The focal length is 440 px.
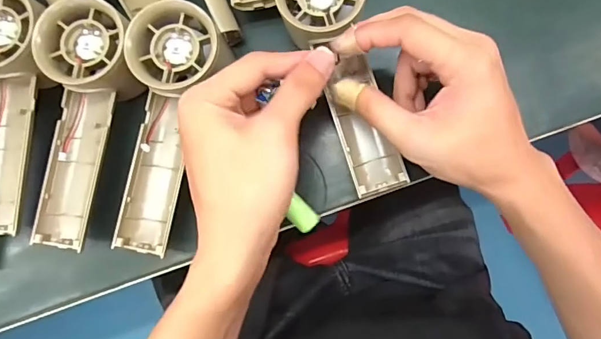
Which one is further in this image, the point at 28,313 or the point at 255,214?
the point at 28,313

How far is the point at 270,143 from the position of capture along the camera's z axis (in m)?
0.215

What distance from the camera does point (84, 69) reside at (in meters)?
0.286

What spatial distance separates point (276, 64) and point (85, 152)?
153 mm

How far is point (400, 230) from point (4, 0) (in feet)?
1.348

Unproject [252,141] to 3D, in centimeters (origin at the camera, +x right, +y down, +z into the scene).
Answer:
(-2.3, -1.4, 21.6)

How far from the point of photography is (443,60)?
218mm

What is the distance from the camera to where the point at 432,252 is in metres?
0.482

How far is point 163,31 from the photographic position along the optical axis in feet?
0.922

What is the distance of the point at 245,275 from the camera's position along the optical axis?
0.725ft

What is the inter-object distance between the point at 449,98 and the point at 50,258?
28.7cm

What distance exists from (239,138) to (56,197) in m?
0.159

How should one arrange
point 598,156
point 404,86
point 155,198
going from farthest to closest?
point 598,156 > point 155,198 > point 404,86

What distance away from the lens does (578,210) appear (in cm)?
26.9

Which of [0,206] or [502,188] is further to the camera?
[0,206]

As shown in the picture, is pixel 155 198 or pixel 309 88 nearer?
pixel 309 88

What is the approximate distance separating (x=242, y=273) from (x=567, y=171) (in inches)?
34.78

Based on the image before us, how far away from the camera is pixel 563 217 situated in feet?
0.852

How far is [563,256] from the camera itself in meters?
0.255

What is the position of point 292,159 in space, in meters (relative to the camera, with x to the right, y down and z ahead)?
(-0.003, -0.005, 0.225)

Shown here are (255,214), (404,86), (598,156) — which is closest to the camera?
(255,214)

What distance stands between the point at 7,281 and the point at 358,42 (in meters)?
0.296

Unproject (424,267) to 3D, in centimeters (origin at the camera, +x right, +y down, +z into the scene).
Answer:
(13.7, 10.6, 47.9)
